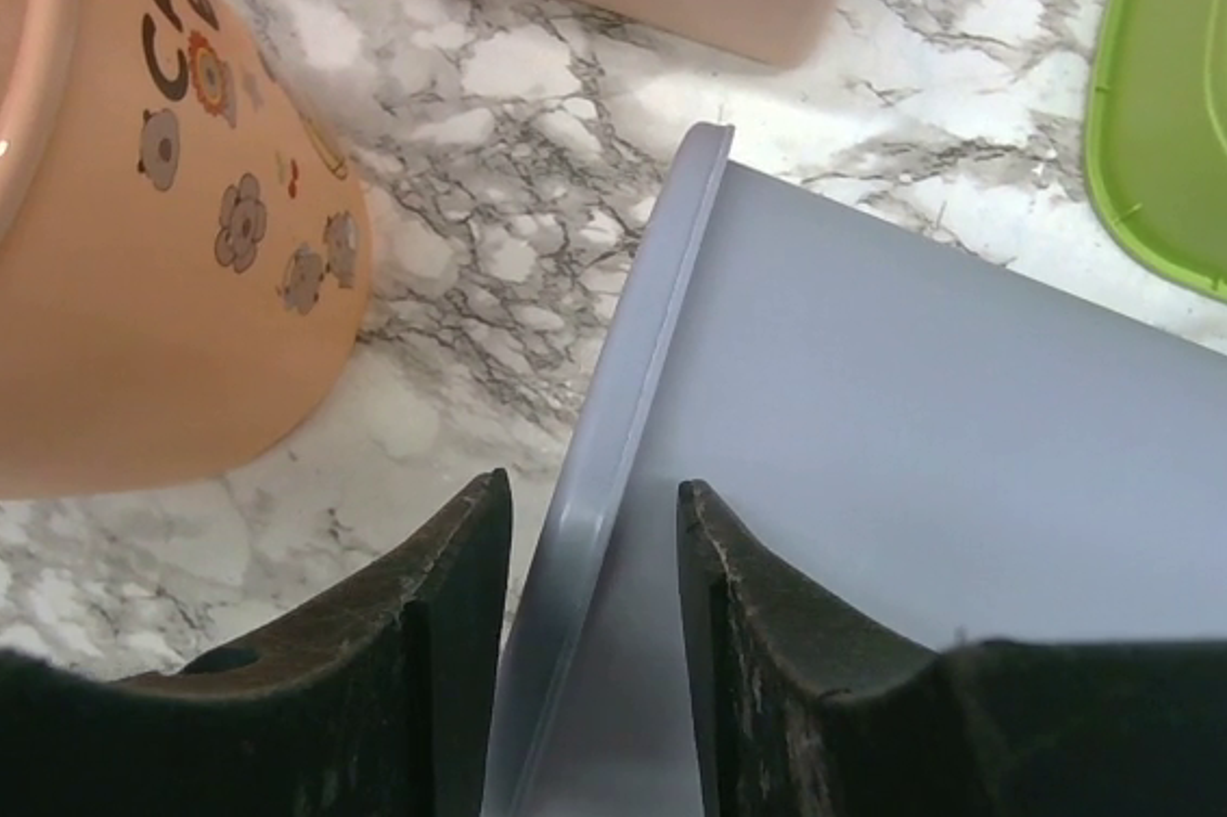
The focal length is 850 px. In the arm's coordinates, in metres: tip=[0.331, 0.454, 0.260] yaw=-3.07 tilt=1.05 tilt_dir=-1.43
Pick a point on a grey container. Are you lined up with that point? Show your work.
Grey container: pixel (978, 451)
Spot straight below the gripper: (589, 503)
Offset right in the image ≈ 0.071 m
Offset up in the image ≈ 0.009 m
Image right, in the arm's axes = (cos(yaw), sin(yaw)) = (cos(-3.07), sin(-3.07)) = (-0.997, -0.072)
Image up, in the arm's axes = (-sin(yaw), cos(yaw)) = (0.072, -0.997)
Move = offset right · image right + offset up · image up = 0.071 · (-0.997, -0.072) + 0.009 · (0.072, -0.997) = (-0.070, -0.014) m
New position = tip + move = (0.331, 0.454) + (-0.070, -0.014) = (0.261, 0.440) m
Length of the move = √((-0.070)² + (-0.014)²) = 0.071 m
Lined up (within 0.02 m)? 0.071 ≥ 0.02, so no
